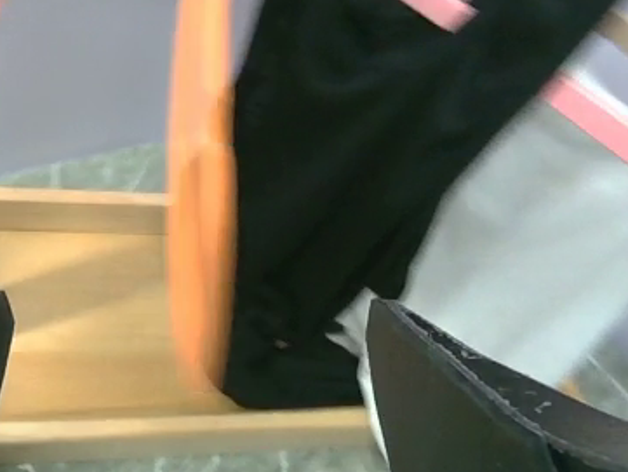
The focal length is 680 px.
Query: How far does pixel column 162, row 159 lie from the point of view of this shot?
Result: Close to 29.1 in.
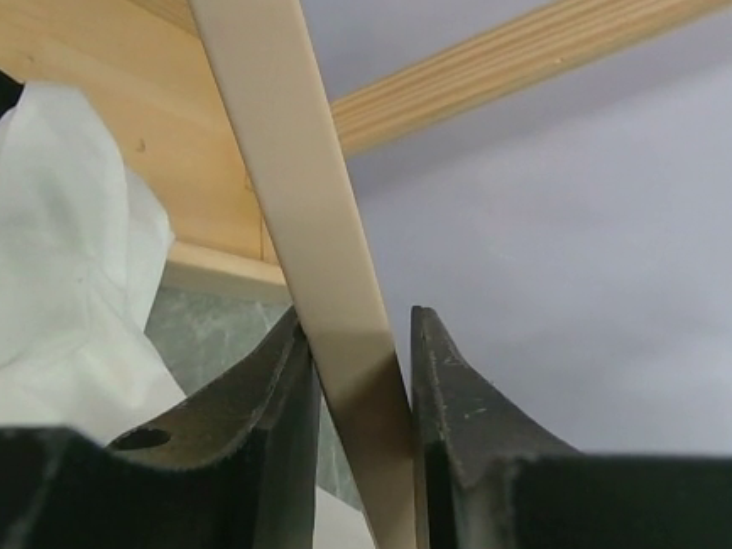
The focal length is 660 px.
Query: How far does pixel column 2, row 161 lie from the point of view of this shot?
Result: Close to 12.4 in.
